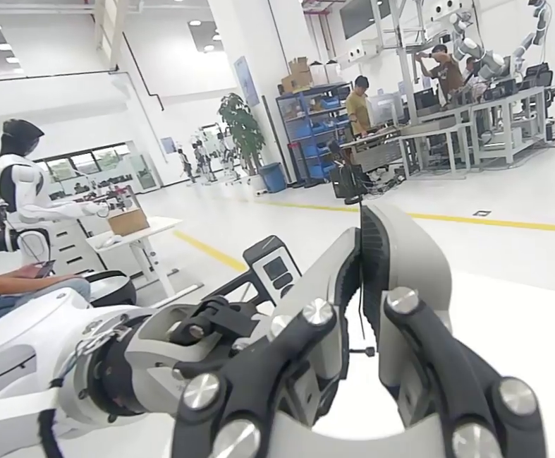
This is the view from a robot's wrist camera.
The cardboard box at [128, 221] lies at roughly 2955 millimetres from the camera.
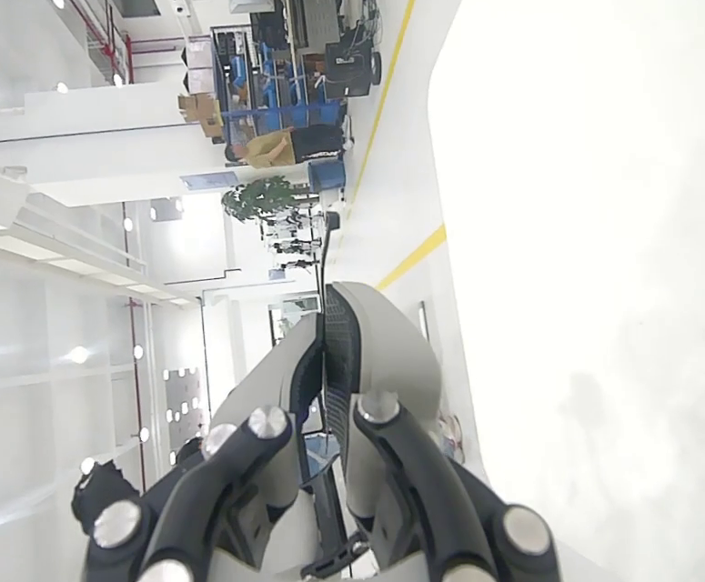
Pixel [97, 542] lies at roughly 62 millimetres from the camera.
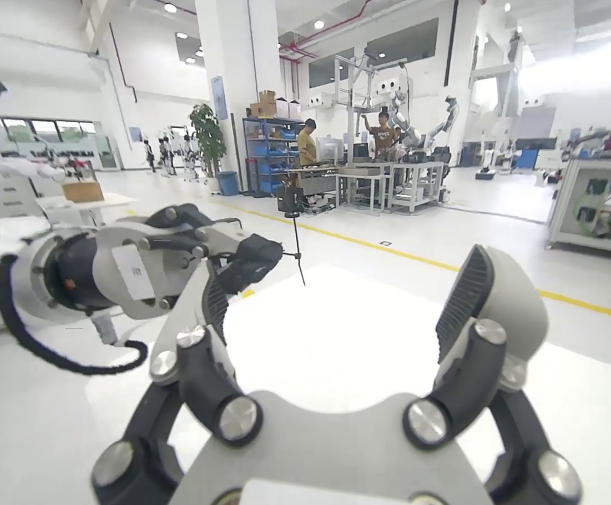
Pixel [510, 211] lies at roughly 3561 millimetres from the camera.
